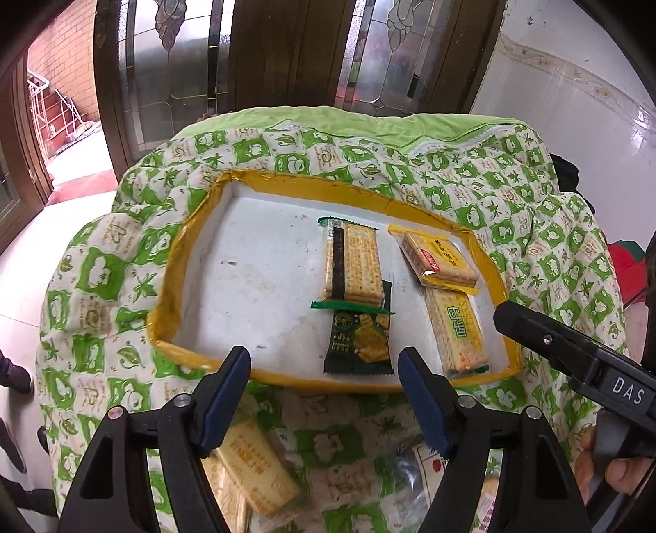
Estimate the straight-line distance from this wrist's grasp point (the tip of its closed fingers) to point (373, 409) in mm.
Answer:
73

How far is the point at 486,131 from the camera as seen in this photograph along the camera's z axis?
1.172ft

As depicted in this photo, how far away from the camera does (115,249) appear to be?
156 millimetres

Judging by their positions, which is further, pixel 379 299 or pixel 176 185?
pixel 176 185

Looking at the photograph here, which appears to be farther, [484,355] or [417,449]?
[484,355]

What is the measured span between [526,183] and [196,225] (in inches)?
20.50

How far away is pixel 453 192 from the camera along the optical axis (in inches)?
12.01

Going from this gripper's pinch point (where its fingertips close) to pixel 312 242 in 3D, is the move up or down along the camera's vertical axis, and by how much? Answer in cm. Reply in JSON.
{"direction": "up", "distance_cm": 7.3}

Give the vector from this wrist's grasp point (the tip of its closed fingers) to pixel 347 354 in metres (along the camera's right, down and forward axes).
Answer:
(0.018, 0.019, 0.053)

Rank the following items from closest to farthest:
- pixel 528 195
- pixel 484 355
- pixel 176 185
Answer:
pixel 484 355, pixel 176 185, pixel 528 195

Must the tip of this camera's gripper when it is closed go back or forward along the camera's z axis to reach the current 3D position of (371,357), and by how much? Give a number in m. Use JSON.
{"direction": "forward", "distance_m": 0.053}

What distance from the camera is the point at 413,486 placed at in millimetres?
127

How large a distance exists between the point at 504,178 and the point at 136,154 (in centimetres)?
137.4

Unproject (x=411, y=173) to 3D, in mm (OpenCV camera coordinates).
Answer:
(118, -148, 303)

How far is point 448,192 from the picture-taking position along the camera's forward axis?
0.303m

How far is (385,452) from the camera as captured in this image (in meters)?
0.150

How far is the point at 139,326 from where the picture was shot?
0.526ft

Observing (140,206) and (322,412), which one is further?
(140,206)

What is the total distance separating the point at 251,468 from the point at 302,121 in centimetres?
50.5

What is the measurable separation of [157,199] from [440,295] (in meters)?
0.307

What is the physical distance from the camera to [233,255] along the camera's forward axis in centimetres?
21.4

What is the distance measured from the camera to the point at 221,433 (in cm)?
6.8

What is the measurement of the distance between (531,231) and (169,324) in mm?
470

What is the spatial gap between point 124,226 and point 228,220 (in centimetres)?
10.5

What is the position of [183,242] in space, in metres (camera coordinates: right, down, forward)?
(-0.105, -0.030, 0.166)

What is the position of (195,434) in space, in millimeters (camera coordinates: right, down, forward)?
(-38, 45, 58)

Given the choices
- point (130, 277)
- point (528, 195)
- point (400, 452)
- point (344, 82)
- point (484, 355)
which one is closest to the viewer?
point (400, 452)
